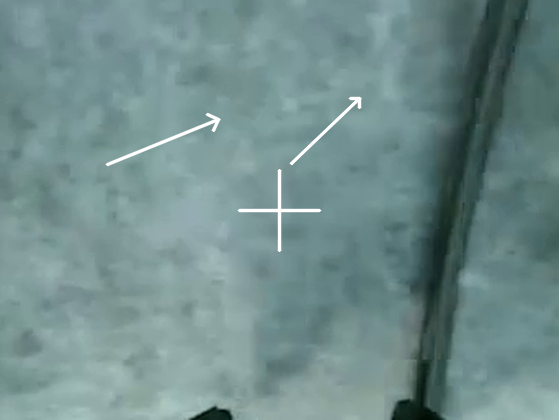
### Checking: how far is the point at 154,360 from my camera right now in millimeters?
roughly 127 mm

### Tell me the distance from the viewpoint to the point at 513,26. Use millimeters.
roughly 105 mm

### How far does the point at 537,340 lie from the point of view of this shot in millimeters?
roughly 122 mm

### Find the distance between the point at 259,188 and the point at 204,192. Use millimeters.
roughly 8 mm

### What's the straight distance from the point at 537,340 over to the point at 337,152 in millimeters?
roughly 47 mm

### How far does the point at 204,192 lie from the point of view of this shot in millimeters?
roughly 116 mm

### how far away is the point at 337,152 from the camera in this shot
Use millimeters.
roughly 113 mm

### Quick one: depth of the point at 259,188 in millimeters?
roughly 116 mm

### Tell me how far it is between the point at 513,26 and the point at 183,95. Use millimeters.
roughly 48 mm

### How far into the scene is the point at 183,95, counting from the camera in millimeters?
roughly 111 mm

